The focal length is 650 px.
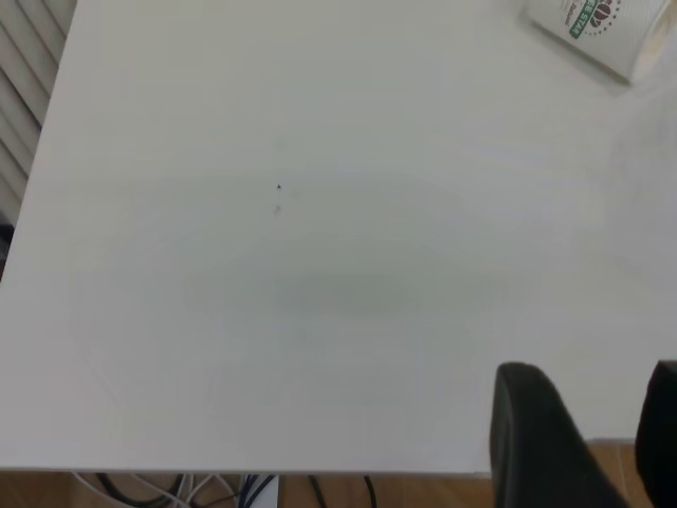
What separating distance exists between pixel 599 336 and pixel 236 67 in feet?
1.35

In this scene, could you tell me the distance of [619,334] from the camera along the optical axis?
504 mm

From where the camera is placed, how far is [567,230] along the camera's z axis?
0.55 metres

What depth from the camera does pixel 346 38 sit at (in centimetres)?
64.5

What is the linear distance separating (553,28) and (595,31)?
0.178ft

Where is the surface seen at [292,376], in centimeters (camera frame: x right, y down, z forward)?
(-4.1, 8.8, 49.8)

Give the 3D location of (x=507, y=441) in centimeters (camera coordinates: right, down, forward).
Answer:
(2.7, 3.0, 11.0)

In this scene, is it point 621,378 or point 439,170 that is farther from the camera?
point 439,170

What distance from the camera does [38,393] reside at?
49.9cm

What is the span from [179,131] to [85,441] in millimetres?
283

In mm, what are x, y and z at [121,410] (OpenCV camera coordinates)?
(-169, 112, 492)

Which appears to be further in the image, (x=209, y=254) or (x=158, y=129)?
(x=158, y=129)

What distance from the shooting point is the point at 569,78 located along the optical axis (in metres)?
0.61

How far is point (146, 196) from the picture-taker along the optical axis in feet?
1.88

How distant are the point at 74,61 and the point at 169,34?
96 millimetres

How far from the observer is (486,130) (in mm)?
592

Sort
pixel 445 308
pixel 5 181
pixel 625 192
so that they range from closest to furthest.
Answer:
pixel 445 308
pixel 625 192
pixel 5 181

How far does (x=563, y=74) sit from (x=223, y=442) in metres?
0.45

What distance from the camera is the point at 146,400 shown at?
19.44 inches

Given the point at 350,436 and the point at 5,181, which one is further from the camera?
the point at 5,181

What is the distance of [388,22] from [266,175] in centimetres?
21.2

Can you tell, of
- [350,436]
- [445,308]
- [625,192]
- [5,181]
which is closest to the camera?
[350,436]

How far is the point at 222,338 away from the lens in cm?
51.3
